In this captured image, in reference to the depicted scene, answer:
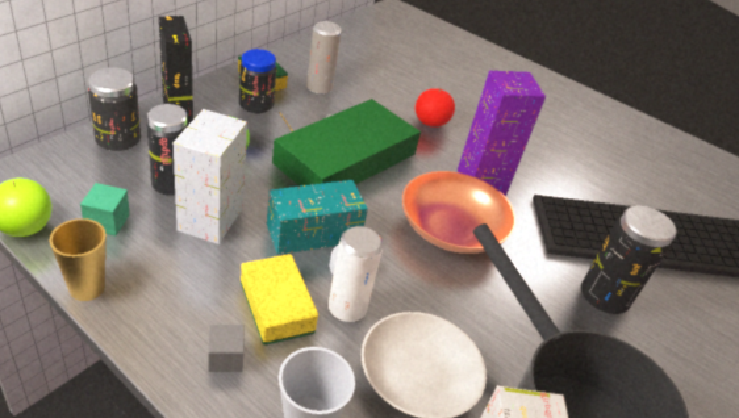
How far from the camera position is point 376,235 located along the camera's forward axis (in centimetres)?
81.8

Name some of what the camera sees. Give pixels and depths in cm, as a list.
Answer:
- jar (627, 259): 90.2 cm
- box (313, 216): 91.9 cm
- bowl (424, 366): 84.5 cm

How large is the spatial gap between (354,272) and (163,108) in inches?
15.16

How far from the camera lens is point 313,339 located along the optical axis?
84.9 centimetres

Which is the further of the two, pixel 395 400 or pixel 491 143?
pixel 491 143

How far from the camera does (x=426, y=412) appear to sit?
788 millimetres

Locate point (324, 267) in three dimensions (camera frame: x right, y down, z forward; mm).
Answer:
(-66, 85, 946)

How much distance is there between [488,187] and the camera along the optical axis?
1.08m

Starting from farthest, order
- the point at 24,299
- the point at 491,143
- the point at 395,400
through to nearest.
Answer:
the point at 24,299 → the point at 491,143 → the point at 395,400

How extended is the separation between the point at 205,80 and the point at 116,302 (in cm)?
56.5

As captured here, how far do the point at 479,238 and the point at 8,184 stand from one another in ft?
2.11

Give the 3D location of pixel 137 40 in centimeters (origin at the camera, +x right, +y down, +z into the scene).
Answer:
(-42.8, -31.2, 116.7)

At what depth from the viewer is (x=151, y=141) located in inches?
36.72

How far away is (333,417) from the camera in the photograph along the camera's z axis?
27.75 inches

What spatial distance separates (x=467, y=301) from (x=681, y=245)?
1.278 ft

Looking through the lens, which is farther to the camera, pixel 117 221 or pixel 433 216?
pixel 433 216

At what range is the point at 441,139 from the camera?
1.23 m

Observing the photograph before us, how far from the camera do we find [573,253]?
1.04m
